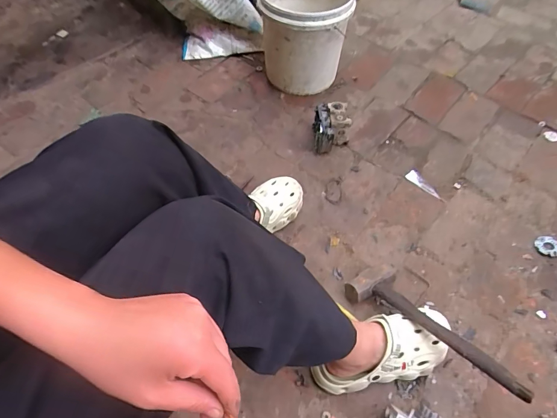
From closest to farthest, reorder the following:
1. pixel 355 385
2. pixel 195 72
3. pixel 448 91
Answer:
pixel 355 385 < pixel 448 91 < pixel 195 72

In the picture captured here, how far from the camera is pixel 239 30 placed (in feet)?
3.918

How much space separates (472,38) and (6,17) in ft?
5.276

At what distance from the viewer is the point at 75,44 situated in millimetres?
1274

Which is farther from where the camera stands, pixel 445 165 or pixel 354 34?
pixel 354 34

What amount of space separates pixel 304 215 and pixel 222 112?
1.504 feet

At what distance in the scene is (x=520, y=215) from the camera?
2.775 ft

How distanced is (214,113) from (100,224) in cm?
79.5

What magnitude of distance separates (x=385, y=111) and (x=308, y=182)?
0.328 meters

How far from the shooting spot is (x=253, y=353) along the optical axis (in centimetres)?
39.7

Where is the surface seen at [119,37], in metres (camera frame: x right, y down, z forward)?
(-0.581, -0.626, 1.305)

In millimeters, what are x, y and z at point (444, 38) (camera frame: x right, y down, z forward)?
(555, -571, 1198)

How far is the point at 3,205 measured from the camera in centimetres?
32.8

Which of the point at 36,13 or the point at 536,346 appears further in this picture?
the point at 36,13

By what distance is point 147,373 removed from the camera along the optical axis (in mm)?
237

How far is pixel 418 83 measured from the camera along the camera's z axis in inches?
43.11

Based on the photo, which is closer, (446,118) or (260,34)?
(446,118)

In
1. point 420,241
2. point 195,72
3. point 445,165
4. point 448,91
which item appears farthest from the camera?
point 195,72

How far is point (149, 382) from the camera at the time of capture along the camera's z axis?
0.239m

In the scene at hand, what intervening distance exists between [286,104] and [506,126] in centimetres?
61.9

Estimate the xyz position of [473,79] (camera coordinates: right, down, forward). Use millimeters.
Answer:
(597, -396, 1094)

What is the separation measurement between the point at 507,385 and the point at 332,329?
0.286 metres

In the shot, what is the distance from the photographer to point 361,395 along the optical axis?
26.06 inches
